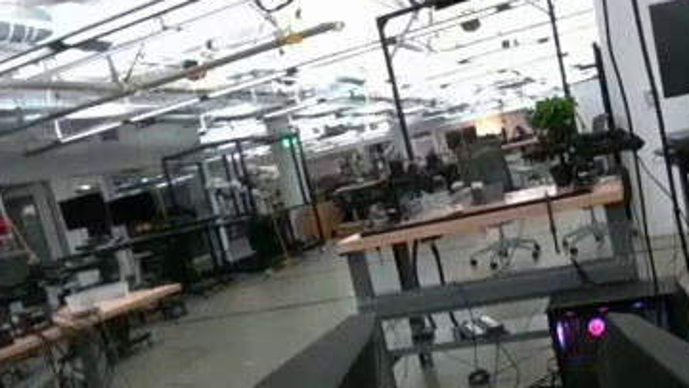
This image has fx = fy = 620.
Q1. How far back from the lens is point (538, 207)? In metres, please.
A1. 2.00

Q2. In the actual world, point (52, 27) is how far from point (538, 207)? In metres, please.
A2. 3.39

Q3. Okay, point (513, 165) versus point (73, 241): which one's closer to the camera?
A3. point (513, 165)

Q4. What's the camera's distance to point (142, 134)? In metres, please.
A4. 5.03

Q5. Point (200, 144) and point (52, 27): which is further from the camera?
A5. point (200, 144)

